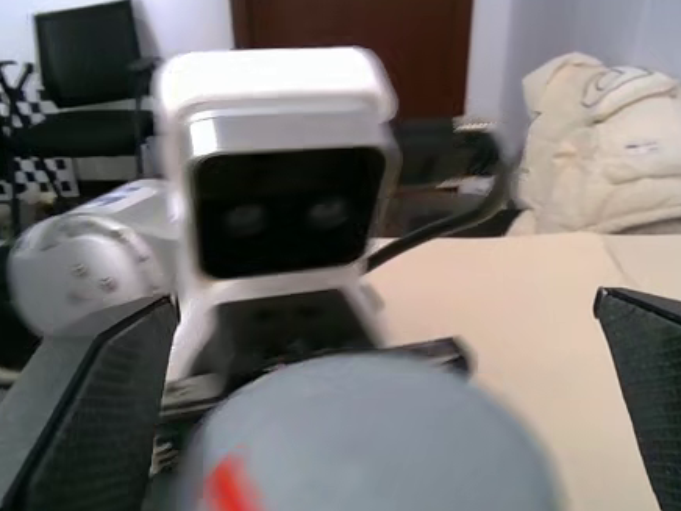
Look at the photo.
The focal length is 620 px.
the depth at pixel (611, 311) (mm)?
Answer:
99 millimeters
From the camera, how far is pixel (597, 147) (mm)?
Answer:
1091 millimeters
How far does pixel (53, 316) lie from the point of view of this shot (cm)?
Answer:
25.6 centimeters
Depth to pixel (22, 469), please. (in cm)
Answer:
5.7 centimeters
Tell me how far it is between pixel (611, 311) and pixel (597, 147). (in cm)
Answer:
109.2 centimeters
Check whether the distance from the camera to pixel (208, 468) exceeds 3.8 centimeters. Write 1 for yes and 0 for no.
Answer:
1
